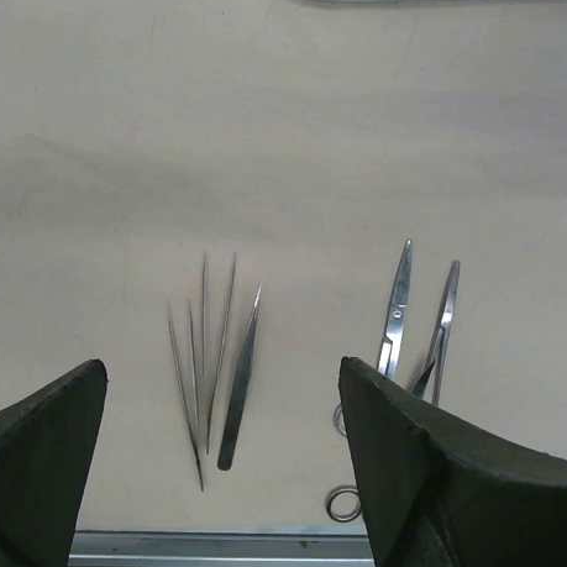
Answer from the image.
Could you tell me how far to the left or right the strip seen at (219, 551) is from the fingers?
14 millimeters to the left.
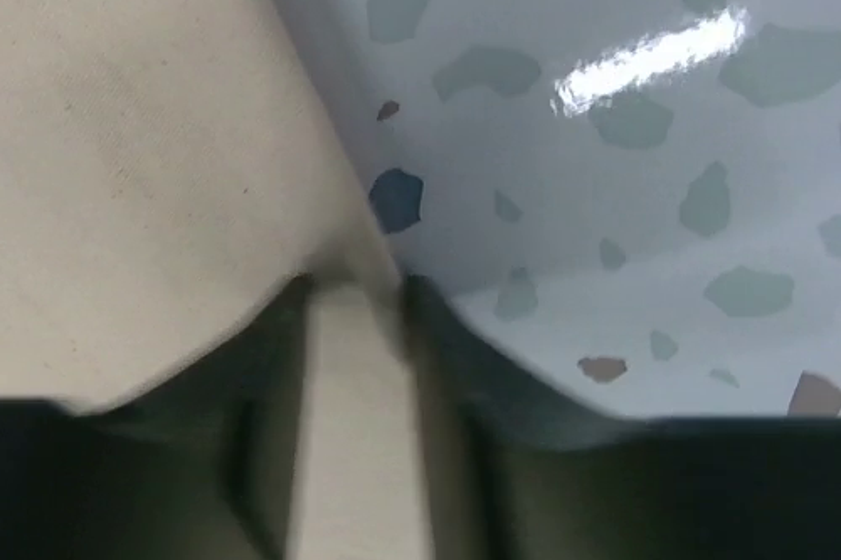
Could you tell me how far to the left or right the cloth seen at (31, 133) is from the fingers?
70 millimeters to the left.
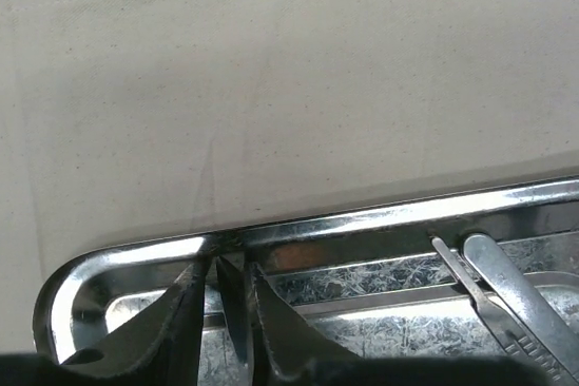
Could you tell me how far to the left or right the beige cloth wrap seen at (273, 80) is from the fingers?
17 millimeters to the right.
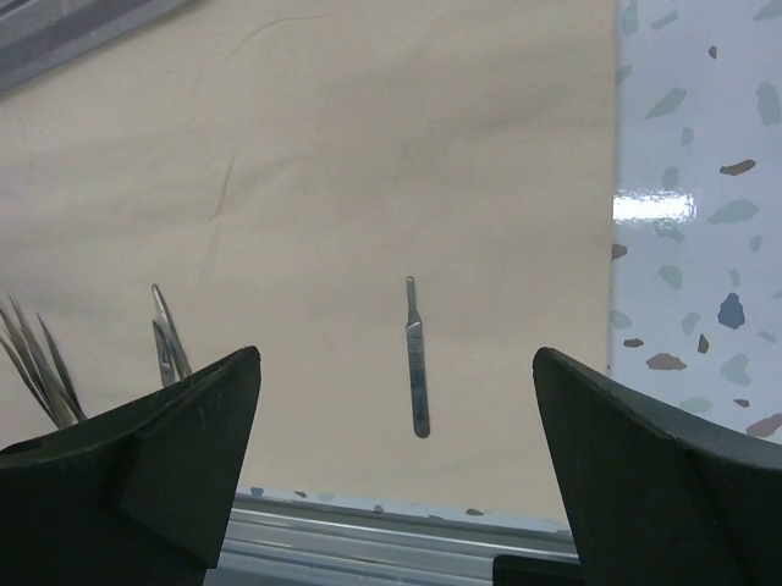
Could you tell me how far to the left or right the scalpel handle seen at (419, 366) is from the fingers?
14 millimeters to the right.
